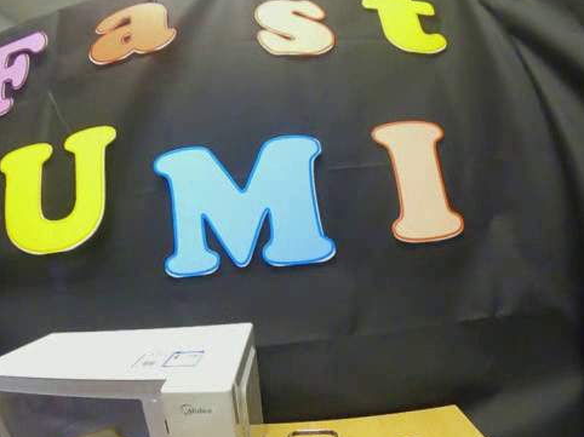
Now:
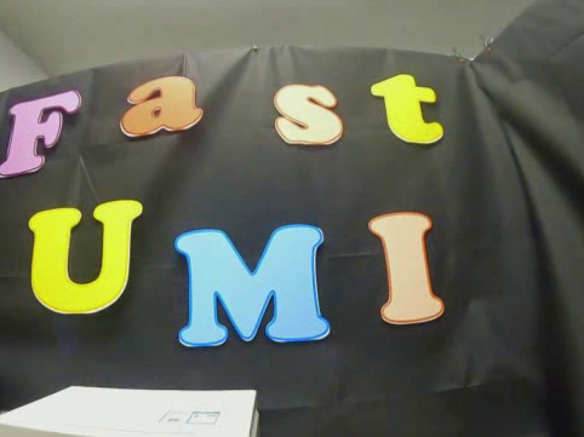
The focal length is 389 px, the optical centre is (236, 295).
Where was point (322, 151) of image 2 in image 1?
[313, 62]
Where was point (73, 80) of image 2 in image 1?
[39, 23]
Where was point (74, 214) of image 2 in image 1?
[45, 149]
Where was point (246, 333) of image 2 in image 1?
[240, 258]
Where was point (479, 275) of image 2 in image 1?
[500, 189]
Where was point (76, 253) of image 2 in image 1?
[49, 188]
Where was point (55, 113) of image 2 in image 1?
[21, 55]
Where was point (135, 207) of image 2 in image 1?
[107, 133]
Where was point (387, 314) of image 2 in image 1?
[399, 231]
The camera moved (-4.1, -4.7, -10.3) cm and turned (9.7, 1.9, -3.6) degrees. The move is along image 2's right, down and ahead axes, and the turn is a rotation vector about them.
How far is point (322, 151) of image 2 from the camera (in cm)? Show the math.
In image 1: (313, 62)
Lens distortion: too large to triangulate
Depth ≈ 93.9 cm
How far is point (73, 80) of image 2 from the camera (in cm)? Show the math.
In image 1: (39, 23)
Lens distortion: too large to triangulate
Depth ≈ 104.7 cm
